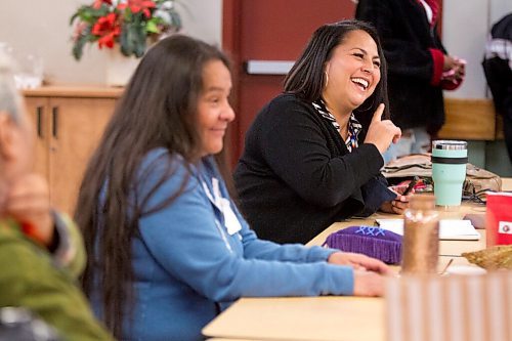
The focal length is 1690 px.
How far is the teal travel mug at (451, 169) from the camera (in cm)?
530.5
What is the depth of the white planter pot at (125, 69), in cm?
838.1
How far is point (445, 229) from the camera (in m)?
4.550
